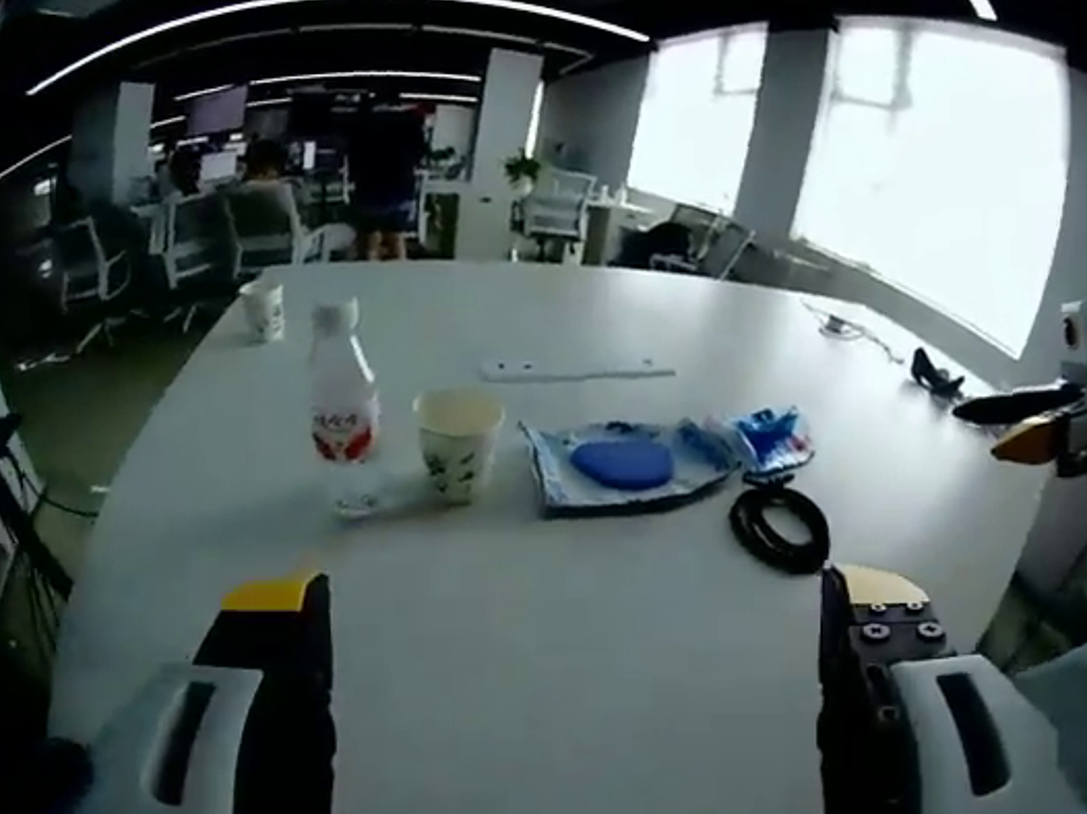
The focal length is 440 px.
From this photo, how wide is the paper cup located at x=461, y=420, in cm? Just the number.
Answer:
5.8
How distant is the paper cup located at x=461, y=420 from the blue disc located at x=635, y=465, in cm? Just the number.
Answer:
17.2
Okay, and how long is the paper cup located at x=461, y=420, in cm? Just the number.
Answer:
9.5
